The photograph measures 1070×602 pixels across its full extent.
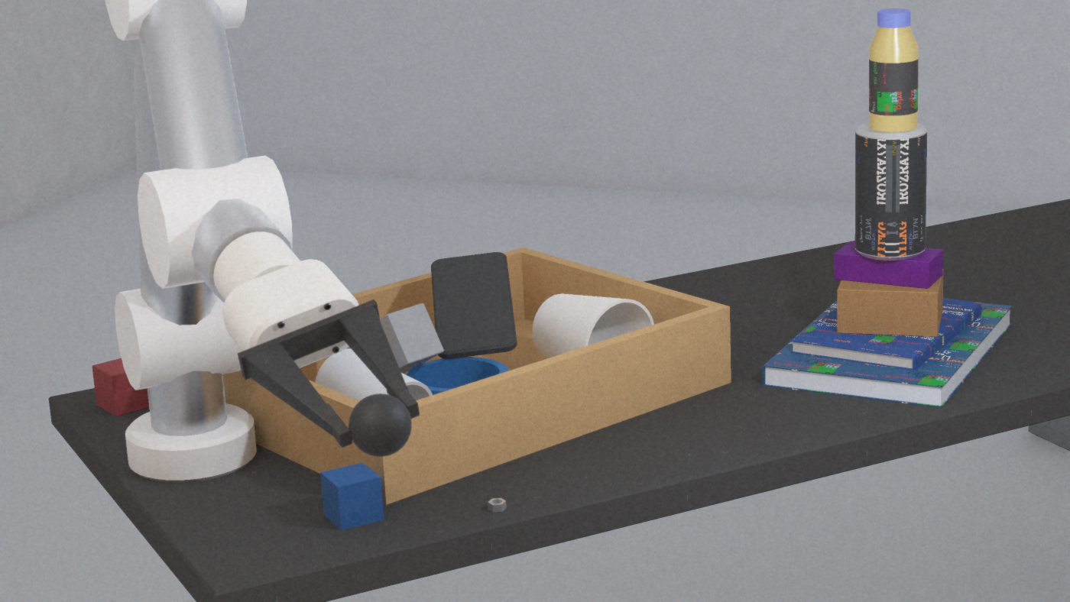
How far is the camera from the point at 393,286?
6.555 ft

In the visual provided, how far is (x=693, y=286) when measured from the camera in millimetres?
2203

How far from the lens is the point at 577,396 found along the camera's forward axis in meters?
1.784

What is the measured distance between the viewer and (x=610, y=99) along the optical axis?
5425 mm

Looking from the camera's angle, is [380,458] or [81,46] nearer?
[380,458]

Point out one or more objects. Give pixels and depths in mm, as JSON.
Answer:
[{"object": "cube", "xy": [117, 390], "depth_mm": 1890}, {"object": "ball", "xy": [380, 425], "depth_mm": 1266}]

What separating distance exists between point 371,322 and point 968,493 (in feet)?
7.409

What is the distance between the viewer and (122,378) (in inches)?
74.44

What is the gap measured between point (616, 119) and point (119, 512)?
229.9cm

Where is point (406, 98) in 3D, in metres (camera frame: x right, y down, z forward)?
(-0.357, -0.563, 5.645)

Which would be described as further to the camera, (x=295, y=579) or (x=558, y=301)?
(x=558, y=301)

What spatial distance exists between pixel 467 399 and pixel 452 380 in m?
0.156

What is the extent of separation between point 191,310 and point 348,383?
5.84 inches

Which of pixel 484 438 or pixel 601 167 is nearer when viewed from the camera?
pixel 484 438

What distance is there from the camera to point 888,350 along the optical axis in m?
1.881

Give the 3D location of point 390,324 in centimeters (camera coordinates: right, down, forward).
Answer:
(-12.8, 2.1, 179.7)

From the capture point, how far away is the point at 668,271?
474.1cm

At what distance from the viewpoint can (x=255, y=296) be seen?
4.494 ft
